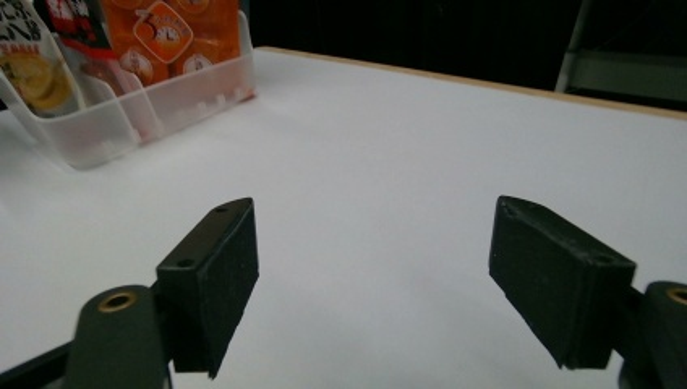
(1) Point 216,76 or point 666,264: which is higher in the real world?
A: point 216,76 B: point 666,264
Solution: A
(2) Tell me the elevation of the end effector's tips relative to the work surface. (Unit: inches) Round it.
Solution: 3 inches
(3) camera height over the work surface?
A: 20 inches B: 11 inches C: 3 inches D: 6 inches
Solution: D
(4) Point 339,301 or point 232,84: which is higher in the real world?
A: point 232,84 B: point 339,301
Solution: A
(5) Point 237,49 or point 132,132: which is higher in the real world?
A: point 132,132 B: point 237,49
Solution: B
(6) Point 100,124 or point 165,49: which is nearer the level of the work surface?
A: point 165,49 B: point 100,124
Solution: B
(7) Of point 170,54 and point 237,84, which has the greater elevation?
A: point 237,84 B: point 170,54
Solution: B
